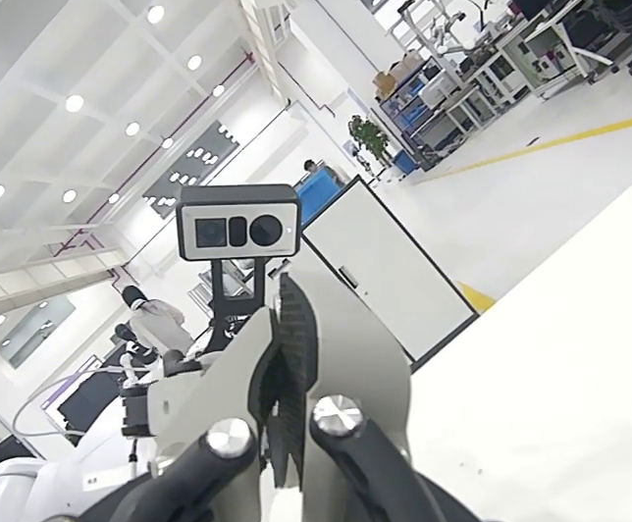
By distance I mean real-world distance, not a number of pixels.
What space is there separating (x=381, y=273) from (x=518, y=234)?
108.7 centimetres

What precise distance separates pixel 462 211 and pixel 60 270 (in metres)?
5.210

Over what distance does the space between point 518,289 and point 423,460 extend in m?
0.245

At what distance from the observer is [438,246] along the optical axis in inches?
150.76

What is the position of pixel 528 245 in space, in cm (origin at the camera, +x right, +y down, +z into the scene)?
(114.0, -8.8, 263.0)

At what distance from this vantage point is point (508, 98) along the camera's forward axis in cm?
578.3

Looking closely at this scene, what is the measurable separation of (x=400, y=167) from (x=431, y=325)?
4.586 metres

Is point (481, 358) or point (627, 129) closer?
point (481, 358)

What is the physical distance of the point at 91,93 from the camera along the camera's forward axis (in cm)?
507.1

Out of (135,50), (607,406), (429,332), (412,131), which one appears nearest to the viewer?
(607,406)

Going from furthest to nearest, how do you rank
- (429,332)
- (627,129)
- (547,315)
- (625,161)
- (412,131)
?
(412,131) → (627,129) → (625,161) → (429,332) → (547,315)

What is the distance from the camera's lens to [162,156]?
21.588 ft

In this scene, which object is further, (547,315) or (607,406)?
(547,315)

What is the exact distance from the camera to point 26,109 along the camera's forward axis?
4434 millimetres

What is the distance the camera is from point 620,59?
4235 mm

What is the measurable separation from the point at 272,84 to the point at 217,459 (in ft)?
22.671

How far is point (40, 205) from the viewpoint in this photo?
5.763 meters

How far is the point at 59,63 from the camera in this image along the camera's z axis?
438.9cm

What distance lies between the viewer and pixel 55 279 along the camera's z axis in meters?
6.114

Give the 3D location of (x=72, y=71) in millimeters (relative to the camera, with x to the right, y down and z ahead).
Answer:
(-2415, -1951, 4588)

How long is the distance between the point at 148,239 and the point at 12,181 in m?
1.836

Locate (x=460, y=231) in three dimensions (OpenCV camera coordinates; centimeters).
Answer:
(112.3, -24.0, 374.4)

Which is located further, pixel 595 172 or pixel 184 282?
pixel 184 282
